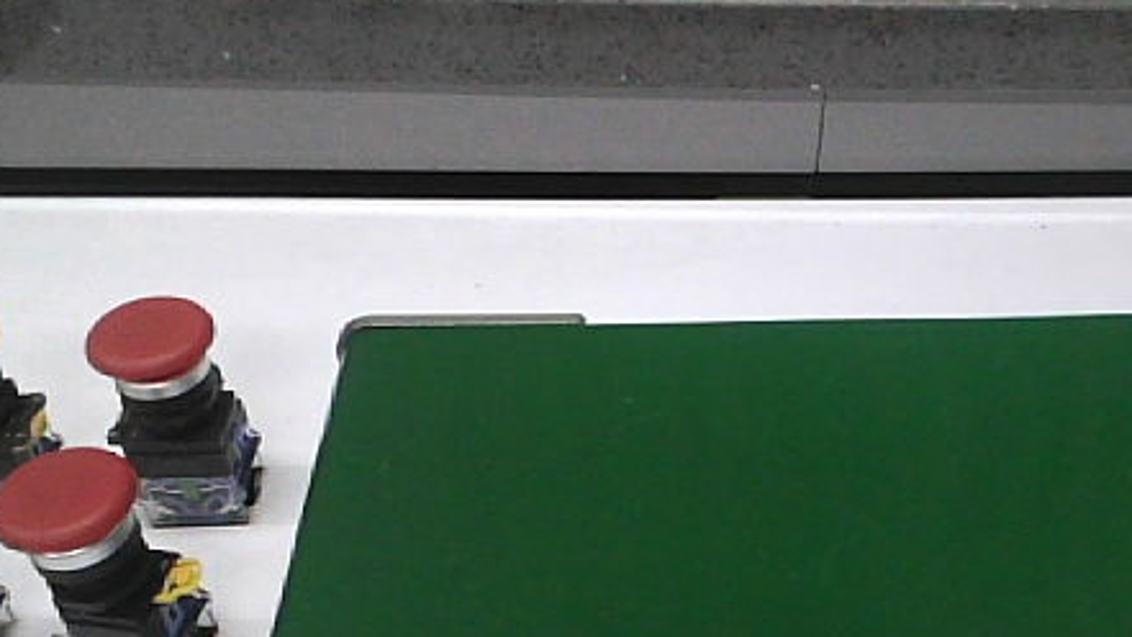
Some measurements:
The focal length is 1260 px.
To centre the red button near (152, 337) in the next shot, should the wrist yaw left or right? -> left
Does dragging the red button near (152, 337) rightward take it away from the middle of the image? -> no
